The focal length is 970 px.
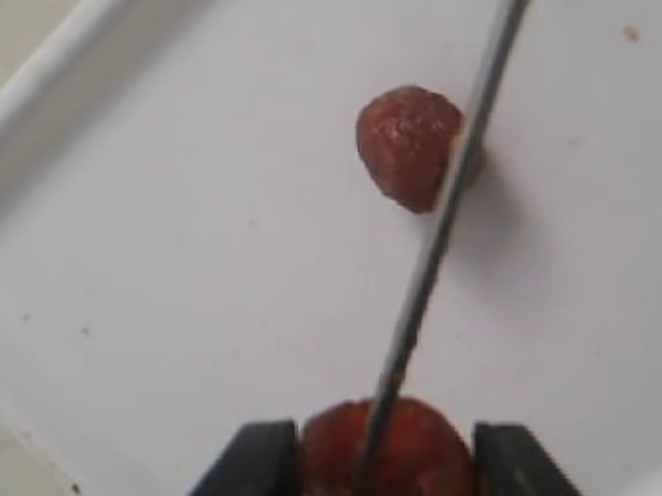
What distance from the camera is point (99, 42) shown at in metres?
0.23

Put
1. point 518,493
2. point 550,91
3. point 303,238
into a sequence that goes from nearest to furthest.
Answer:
point 518,493 → point 550,91 → point 303,238

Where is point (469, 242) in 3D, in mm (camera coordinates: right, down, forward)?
(32, -1, 225)

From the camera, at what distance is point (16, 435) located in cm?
26.9

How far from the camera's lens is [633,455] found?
22.8 centimetres

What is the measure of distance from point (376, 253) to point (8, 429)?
4.53 inches

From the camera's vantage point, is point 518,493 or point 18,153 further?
point 18,153

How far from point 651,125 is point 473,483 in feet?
0.42

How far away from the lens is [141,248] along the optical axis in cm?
24.5

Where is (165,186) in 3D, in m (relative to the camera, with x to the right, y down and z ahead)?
(-0.040, -0.015, 0.240)

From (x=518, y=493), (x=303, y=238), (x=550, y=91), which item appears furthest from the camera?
(x=303, y=238)

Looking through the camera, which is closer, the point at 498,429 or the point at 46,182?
the point at 498,429

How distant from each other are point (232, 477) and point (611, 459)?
0.498 feet

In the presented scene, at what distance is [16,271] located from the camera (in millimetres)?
256

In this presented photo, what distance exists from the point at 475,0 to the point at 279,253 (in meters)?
0.07

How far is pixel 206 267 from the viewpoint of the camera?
243 mm

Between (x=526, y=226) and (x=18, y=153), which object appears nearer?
(x=526, y=226)

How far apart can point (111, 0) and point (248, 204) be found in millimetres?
56

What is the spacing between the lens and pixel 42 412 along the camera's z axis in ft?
0.86

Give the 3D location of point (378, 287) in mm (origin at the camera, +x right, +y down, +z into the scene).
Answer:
(11, 9, 233)

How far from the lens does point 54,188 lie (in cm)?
24.7

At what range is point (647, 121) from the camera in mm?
210

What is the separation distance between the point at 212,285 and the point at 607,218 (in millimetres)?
97
